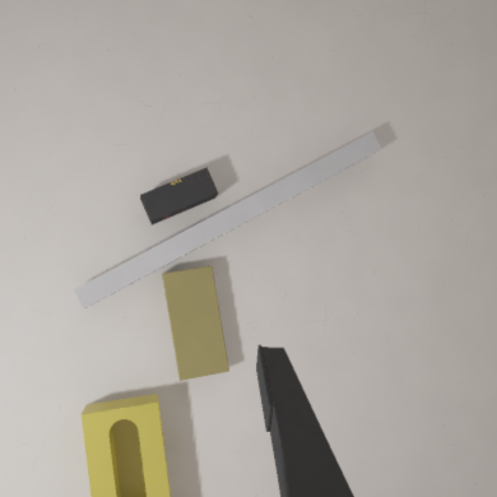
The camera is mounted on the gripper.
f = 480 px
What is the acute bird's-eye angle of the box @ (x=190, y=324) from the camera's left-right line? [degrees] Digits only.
80

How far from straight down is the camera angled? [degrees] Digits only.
13

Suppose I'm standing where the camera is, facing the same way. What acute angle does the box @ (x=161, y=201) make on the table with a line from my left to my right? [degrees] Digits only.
24

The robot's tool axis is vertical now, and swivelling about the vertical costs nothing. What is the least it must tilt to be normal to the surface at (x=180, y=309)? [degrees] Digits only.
0

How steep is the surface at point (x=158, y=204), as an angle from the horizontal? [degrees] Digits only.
0

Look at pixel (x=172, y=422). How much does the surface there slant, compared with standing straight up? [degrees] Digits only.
90

